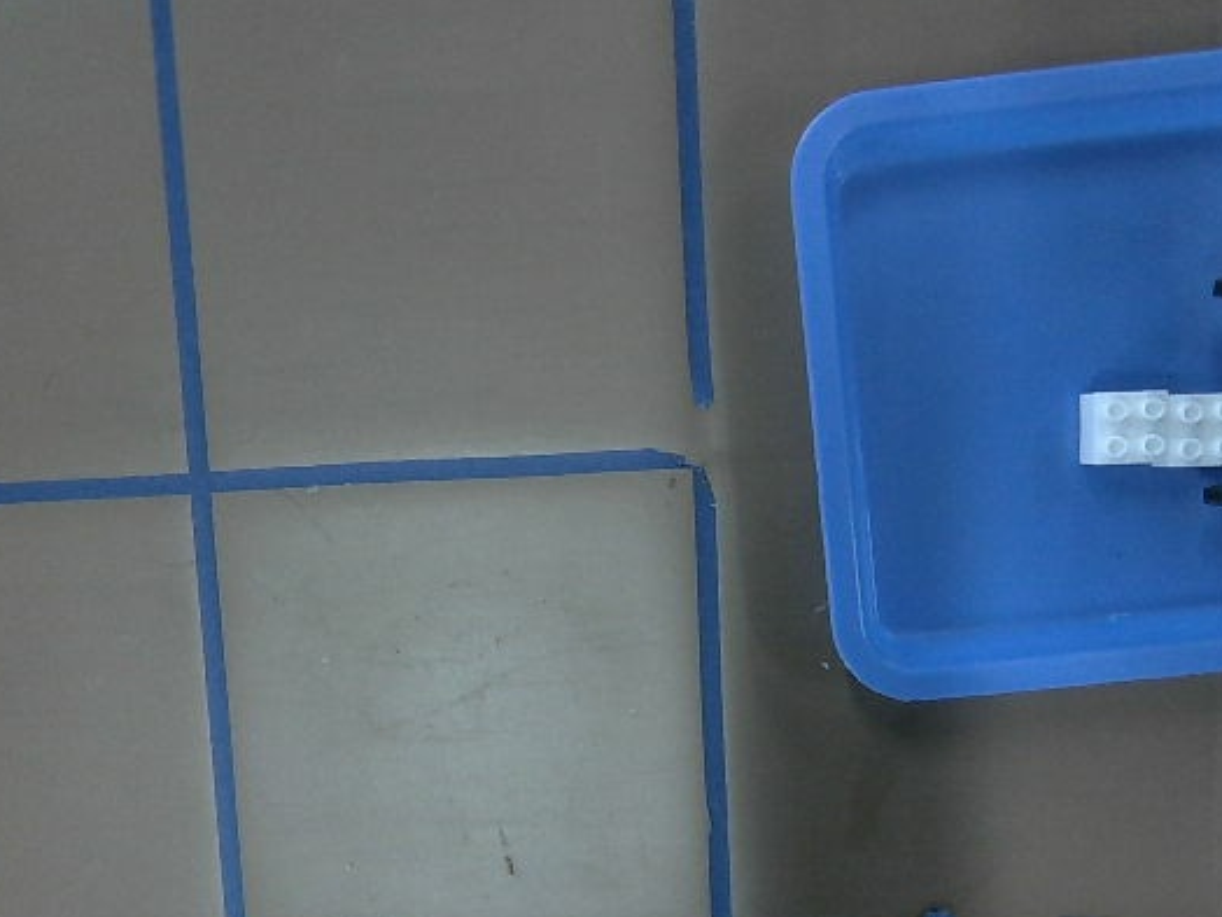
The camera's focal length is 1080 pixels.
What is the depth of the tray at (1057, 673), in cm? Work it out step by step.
True size ≈ 27.0 cm
Edge pixels: (1082, 65), (1141, 681)
Size in the image = √((1141 − 1082)² + (681 − 65)²) = 619 px
Distance from the camera = focal length × true size ÷ size in the image = 1080 × 27.0 ÷ 619 = 47.1 cm
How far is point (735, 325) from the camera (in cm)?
50.6
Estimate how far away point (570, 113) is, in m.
0.500
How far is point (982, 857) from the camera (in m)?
0.524
